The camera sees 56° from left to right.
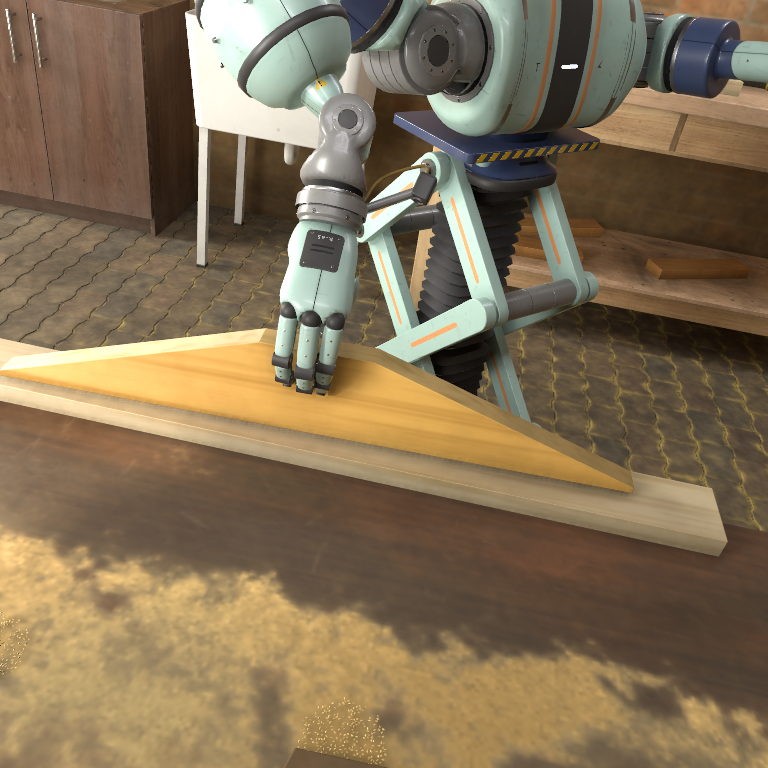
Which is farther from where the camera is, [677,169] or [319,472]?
[677,169]

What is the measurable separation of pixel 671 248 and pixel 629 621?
8.095 feet

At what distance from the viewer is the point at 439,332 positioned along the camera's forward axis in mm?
1186

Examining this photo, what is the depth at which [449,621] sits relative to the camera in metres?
0.592

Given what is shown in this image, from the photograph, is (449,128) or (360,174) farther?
(449,128)

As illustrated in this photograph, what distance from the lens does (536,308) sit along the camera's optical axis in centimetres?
115.1

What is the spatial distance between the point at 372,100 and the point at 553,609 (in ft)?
7.687

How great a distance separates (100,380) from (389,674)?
0.405 meters

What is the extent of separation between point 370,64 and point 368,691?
29.17 inches

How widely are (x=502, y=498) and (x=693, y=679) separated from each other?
218mm

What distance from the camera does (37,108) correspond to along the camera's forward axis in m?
2.621

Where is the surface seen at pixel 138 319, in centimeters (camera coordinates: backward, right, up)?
(-236.2, -80.0, 21.0)

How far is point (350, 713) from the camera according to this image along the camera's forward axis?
0.517 m

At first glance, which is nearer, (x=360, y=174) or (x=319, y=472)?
(x=360, y=174)

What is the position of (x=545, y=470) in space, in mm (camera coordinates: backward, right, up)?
(-711, 158, -85)

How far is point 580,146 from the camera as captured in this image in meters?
1.134

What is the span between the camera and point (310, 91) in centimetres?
64.5

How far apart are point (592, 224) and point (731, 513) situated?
1.280m

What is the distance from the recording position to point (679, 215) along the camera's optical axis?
9.365ft

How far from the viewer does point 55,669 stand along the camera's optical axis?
51.5 centimetres

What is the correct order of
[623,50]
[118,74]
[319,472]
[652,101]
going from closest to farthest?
[319,472] → [623,50] → [652,101] → [118,74]

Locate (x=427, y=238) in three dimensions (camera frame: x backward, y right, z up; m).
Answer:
(-2.474, 0.149, 0.497)

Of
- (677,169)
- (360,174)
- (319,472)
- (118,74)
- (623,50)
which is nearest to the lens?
(360,174)
